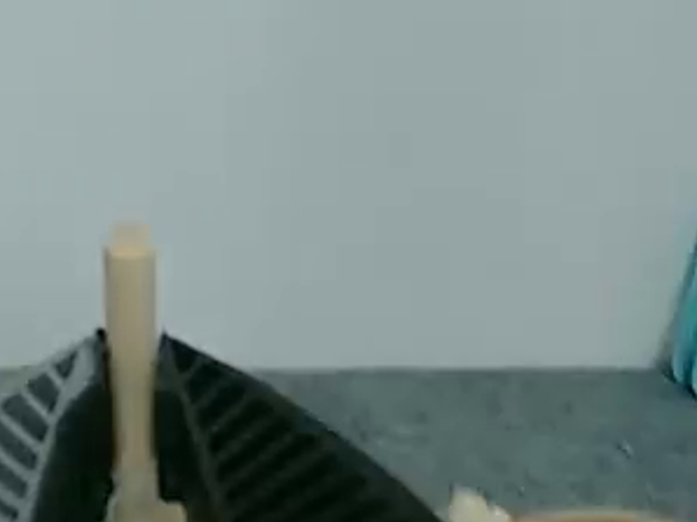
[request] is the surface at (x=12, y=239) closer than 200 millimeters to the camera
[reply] No.
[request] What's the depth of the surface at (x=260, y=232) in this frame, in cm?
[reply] 49.6 centimeters or so.
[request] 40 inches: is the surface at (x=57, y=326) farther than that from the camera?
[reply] No.
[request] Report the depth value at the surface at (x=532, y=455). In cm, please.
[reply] 52.1 centimeters.
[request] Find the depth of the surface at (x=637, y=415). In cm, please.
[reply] The camera is 57.7 centimeters from the surface at (x=637, y=415).
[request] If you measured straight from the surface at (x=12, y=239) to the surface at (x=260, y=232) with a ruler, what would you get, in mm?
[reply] Roughly 115 millimeters.
